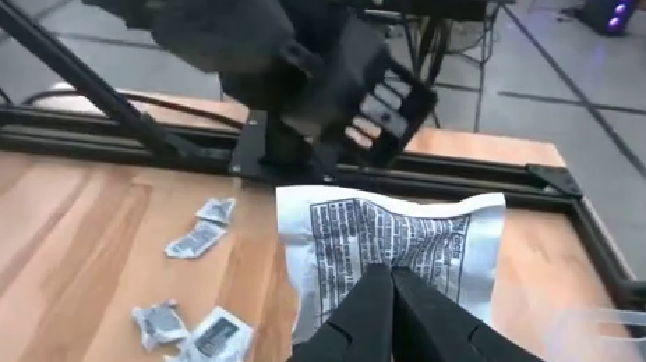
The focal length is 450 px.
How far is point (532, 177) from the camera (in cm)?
60.7
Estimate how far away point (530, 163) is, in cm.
66.1
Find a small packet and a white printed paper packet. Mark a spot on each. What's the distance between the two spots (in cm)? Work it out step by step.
Small packet: at (158, 320), depth ≈ 37.8 cm
White printed paper packet: at (348, 227), depth ≈ 11.5 cm
Difference in the image plane ≈ 18.2 cm
Depth difference = 37.8 - 11.5 = 26.3 cm
Distance = sqrt(difference in the image plane^2 + depth difference^2) = sqrt(18.2^2 + 26.3^2) = 32.0 cm
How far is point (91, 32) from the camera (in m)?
2.745
